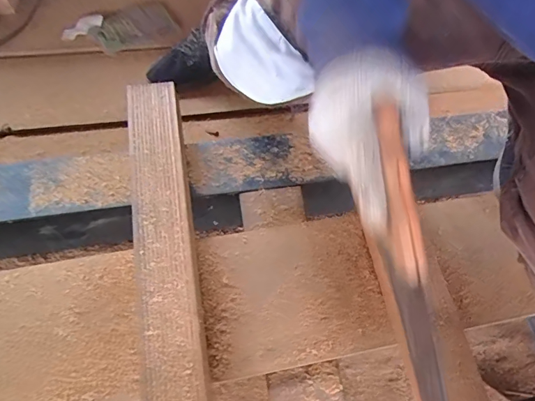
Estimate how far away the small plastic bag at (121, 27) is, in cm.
88.1
